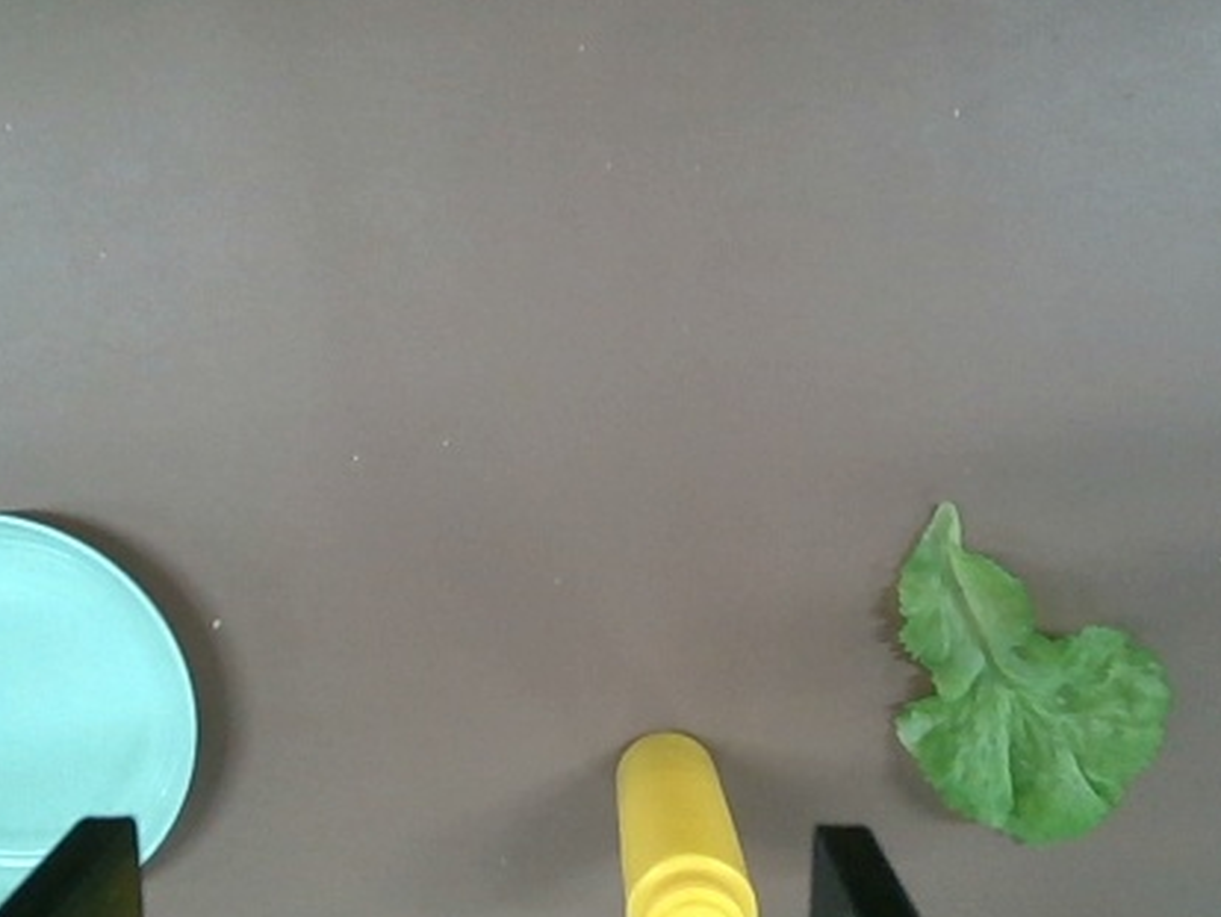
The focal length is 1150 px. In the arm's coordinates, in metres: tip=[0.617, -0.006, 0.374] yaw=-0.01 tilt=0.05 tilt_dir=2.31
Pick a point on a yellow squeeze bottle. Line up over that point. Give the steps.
Yellow squeeze bottle: at (682, 865)
Going straight down, the gripper lands at: (557, 497)
Gap right in the image ≈ 0.048 m
Gap up in the image ≈ -0.120 m
Image right, in the arm's axes = (cos(yaw), sin(yaw)) = (cos(-0.01), sin(-0.01)) = (1.000, -0.010)
Image up, in the arm's axes = (-sin(yaw), cos(yaw)) = (0.010, 1.000)
Move = gap right × image right + gap up × image up = 0.048 × (1.000, -0.010) + (-0.120) × (0.010, 1.000) = (0.047, -0.120) m
Target = tip + move = (0.617, -0.006) + (0.047, -0.120) = (0.664, -0.126) m
Length of the move = √(0.047² + (-0.120)²) = 0.129 m
Lined up before the move (within 0.02 m)? 0.129 ≥ 0.02, so no
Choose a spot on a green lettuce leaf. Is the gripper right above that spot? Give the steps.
Green lettuce leaf: at (1036, 726)
Going straight down, the gripper lands at: (557, 497)
Gap right in the image ≈ 0.224 m
Gap up in the image ≈ -0.111 m
Image right, in the arm's axes = (cos(yaw), sin(yaw)) = (cos(-0.01), sin(-0.01)) = (1.000, -0.010)
Image up, in the arm's axes = (-sin(yaw), cos(yaw)) = (0.010, 1.000)
Move = gap right × image right + gap up × image up = 0.224 × (1.000, -0.010) + (-0.111) × (0.010, 1.000) = (0.223, -0.113) m
Target = tip + move = (0.617, -0.006) + (0.223, -0.113) = (0.840, -0.119) m
Length of the move = √(0.223² + (-0.113)²) = 0.250 m
Lined up (within 0.02 m)? 0.250 ≥ 0.02, so no
